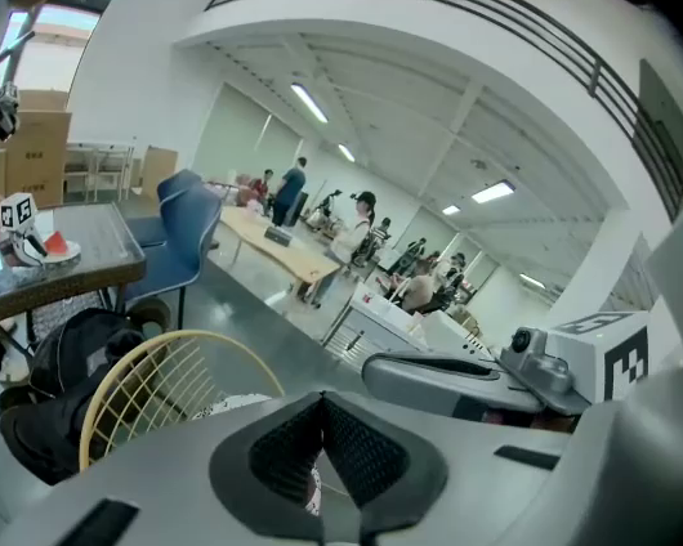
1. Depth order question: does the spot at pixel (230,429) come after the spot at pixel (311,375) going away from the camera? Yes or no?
No.
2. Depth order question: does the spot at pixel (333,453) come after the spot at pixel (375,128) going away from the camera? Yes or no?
No.
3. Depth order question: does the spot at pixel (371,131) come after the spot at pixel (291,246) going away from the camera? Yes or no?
Yes.
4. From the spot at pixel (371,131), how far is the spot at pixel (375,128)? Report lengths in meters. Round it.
0.2
